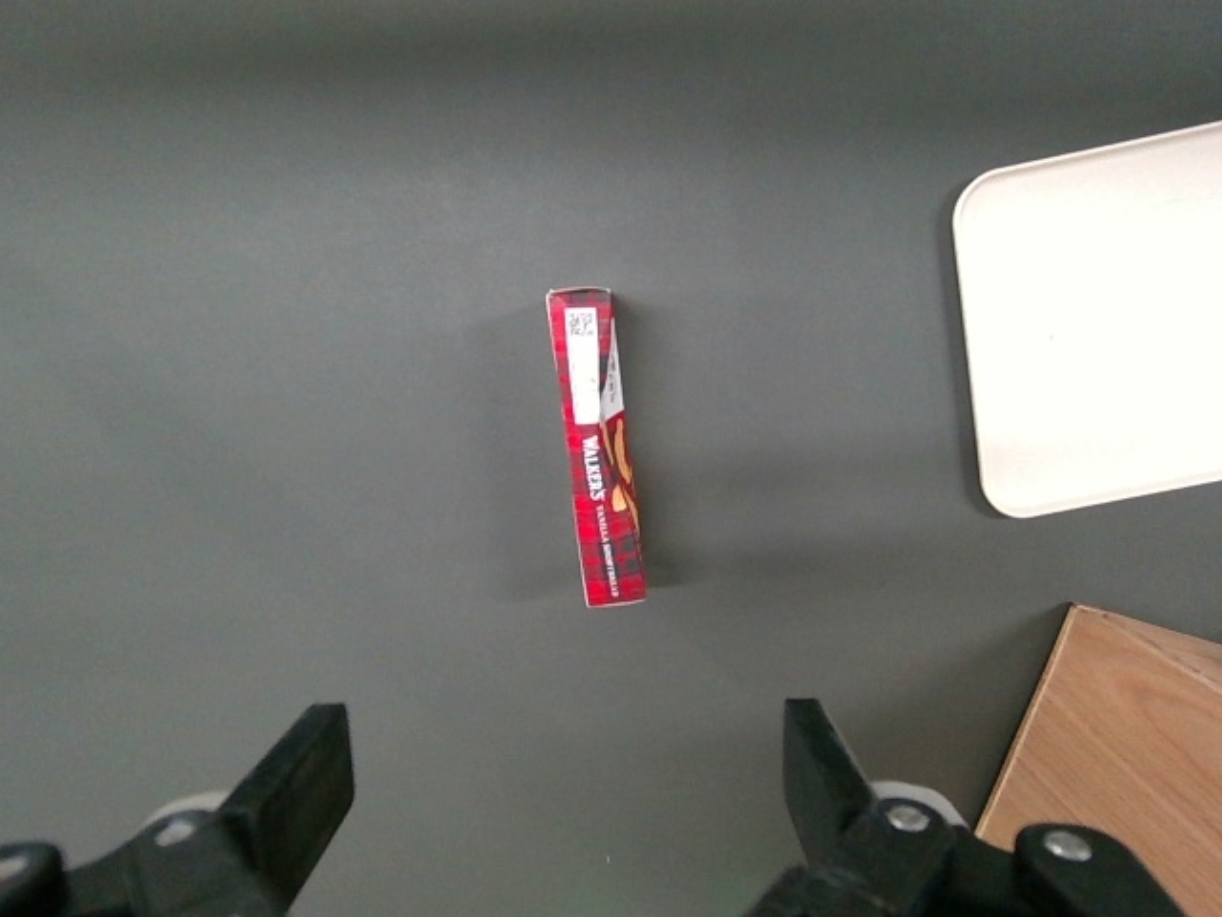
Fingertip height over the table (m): 0.426
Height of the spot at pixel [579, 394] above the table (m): 0.108
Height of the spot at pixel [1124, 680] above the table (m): 0.084
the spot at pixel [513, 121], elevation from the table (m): 0.000
